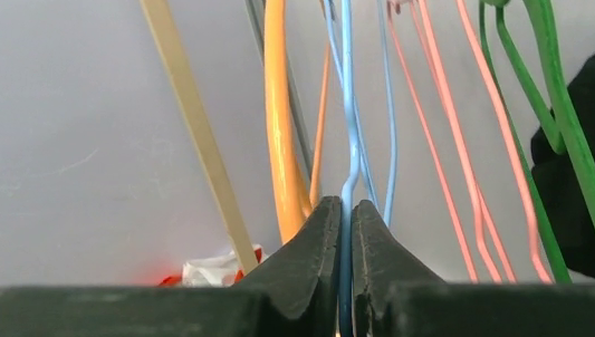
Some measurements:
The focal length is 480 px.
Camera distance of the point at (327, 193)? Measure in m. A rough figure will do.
~0.87 metres.

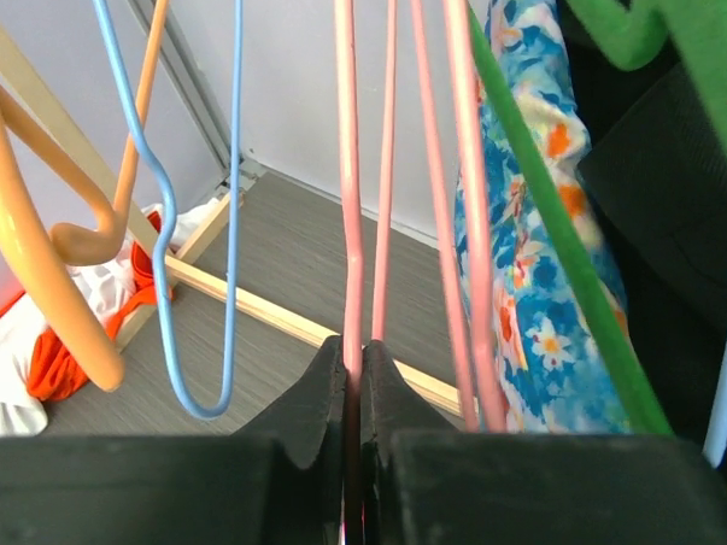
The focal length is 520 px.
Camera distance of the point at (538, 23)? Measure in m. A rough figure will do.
~0.24 metres.

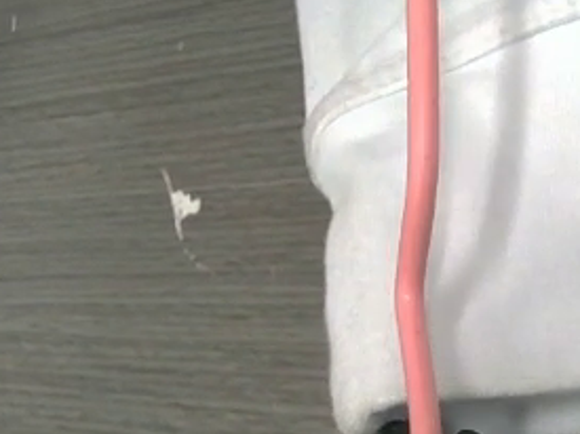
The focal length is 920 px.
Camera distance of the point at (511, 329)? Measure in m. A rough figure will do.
~0.15 metres.

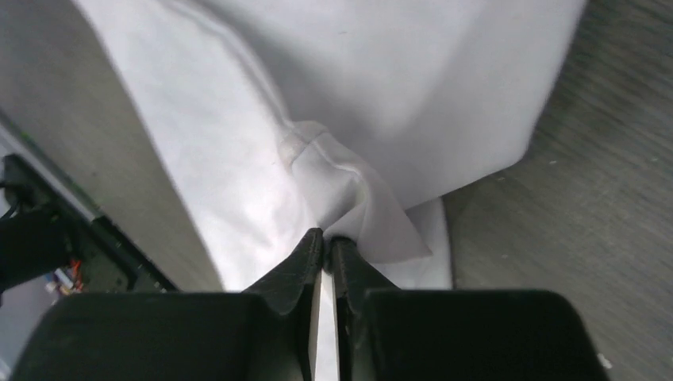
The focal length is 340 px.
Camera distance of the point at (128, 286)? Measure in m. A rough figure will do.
~0.32 metres.

